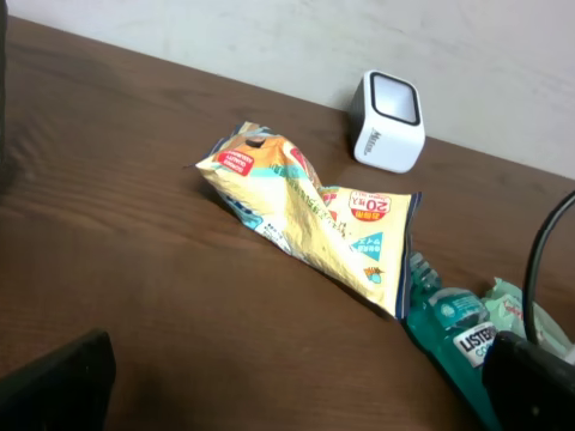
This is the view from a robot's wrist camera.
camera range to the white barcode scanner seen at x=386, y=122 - 18.9 in
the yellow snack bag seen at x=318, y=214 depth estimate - 12.4 in
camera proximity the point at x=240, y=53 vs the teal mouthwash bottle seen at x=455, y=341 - the teal mouthwash bottle seen at x=455, y=341
